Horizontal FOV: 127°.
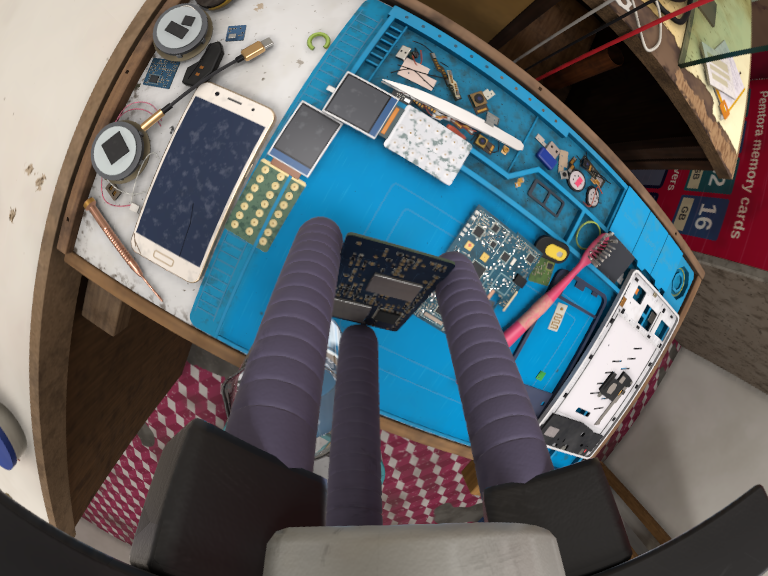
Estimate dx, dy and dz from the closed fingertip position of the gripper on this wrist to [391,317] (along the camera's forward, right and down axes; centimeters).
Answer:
(0.3, 0.6, 1.7)

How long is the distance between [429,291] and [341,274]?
1.27 inches

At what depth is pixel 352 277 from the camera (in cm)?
12.1

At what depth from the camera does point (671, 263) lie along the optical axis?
0.285m

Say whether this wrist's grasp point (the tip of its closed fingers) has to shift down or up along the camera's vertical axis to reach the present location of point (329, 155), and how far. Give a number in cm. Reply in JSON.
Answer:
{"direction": "up", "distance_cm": 8.9}

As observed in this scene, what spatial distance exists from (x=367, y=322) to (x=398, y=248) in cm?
5.7

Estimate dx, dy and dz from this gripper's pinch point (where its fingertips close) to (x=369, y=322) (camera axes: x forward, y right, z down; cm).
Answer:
(1.2, -0.4, 2.0)

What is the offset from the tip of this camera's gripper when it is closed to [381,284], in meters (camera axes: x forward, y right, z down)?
(-0.019, 0.002, 0.003)

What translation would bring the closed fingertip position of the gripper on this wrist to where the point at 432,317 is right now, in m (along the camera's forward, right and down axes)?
(0.128, 0.041, 0.027)

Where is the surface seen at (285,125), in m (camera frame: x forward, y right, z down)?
(0.219, -0.069, -0.114)

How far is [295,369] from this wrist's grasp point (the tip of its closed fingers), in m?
0.082

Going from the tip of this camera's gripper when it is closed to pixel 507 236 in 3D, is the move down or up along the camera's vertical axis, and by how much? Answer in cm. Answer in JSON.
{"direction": "up", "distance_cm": 3.6}

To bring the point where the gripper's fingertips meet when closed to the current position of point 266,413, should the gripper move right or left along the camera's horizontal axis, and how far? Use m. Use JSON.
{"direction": "left", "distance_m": 0.017}

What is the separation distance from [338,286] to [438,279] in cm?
3.8

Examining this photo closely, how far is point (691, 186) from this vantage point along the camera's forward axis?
1.923 feet

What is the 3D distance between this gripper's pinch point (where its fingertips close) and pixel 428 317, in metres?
0.136

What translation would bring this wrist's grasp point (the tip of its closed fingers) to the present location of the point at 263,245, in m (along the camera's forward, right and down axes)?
(0.099, -0.085, -0.026)

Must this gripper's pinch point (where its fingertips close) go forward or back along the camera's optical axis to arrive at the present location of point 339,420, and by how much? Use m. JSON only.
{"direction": "back", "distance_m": 0.032}

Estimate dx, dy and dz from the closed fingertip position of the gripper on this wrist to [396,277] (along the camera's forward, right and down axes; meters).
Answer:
(-0.022, 0.007, 0.001)

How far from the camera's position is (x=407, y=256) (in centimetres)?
10.7
